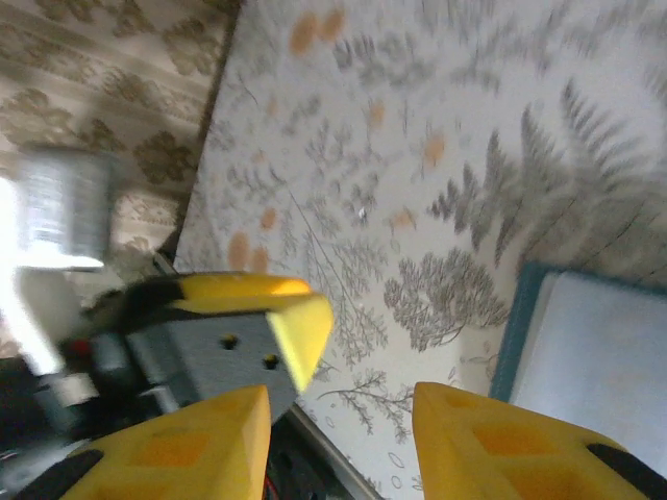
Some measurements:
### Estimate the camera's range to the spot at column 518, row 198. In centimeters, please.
The camera is 19.3 cm from the spot at column 518, row 198.

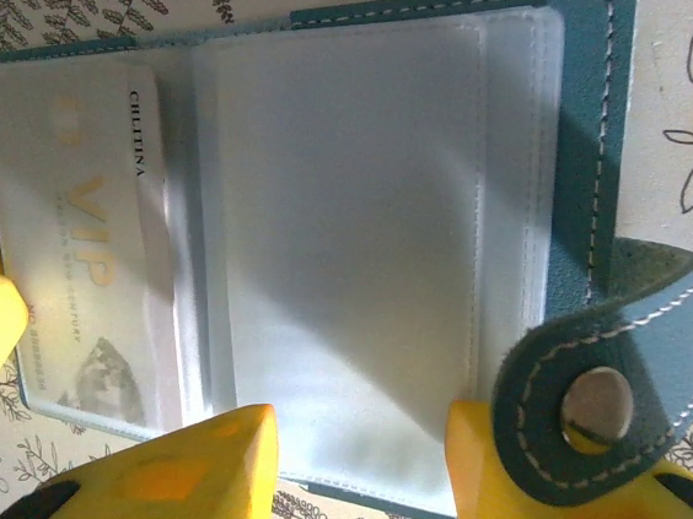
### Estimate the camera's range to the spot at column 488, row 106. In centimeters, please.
The camera is 7.8 cm from the spot at column 488, row 106.

